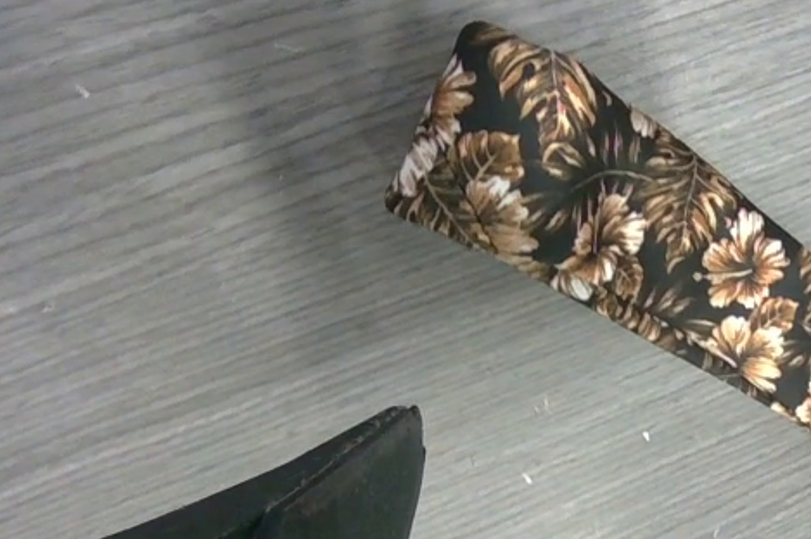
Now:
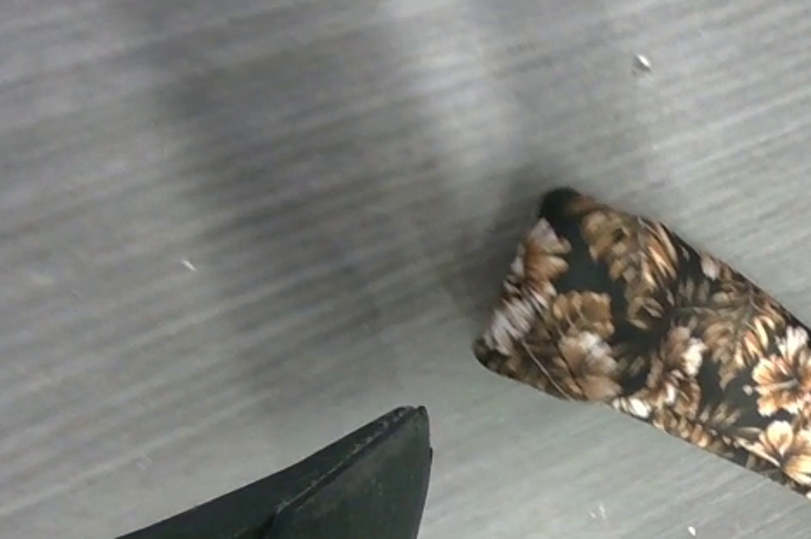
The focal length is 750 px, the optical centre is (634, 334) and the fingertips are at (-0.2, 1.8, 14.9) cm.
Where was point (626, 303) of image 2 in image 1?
[540, 147]
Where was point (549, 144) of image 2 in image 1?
out of view
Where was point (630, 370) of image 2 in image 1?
[547, 225]
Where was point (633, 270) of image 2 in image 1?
[547, 110]
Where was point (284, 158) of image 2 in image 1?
out of view
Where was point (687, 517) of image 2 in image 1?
[641, 420]
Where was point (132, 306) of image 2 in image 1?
[24, 134]
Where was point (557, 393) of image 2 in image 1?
[463, 239]
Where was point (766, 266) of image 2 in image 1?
[722, 148]
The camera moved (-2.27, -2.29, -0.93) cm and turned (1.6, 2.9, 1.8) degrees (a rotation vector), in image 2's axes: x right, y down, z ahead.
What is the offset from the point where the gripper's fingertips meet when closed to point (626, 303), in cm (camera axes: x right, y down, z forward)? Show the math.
In image 1: (540, 147)
Lens distortion: small
With the camera's turn undone = (540, 147) rotated by (-1.6, -2.9, -1.8) degrees = (496, 171)
Disparity in y = 171 - 303 = -132 px
Pixels from centre = 171 - 334 = -163 px
Depth = (focal length × move down - pixels from centre × move ahead) / disparity = (750 × (-2.29) - (-163) × (-0.93)) / (-132) = (-1717.5 - 151.59) / (-132) = -1869.09 / (-132) = 14.2 cm
Right of the camera = (x - centre x) × depth / focal length = (626 - 634) × 14.2 / 750 = -0.2 cm
Down from the camera = (y - centre y) × depth / focal length = (303 - 334) × 14.2 / 750 = -0.6 cm
From the fingertips = (right, down, depth) - fingertips = (-0.2, -0.6, 14.2) - (-0.2, 1.8, 14.9) = (0.0, -2.4, -0.7) cm
Between the fingers? no
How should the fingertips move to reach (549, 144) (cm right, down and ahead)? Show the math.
In image 1: out of view, so can't triangulate
Estimated depth ≈ 15.3 cm
Right of the camera = (x - centre x) × depth / focal length = (549 - 634) × 15.3 / 750 = -1.7 cm
Down from the camera = (y - centre y) × depth / focal length = (144 - 334) × 15.3 / 750 = -3.9 cm
From the fingertips = (right, down, depth) - fingertips = (-1.7, -3.9, 15.3) - (-0.2, 1.8, 14.9) = (-1.5, -5.7, 0.4) cm
Between the fingers? no
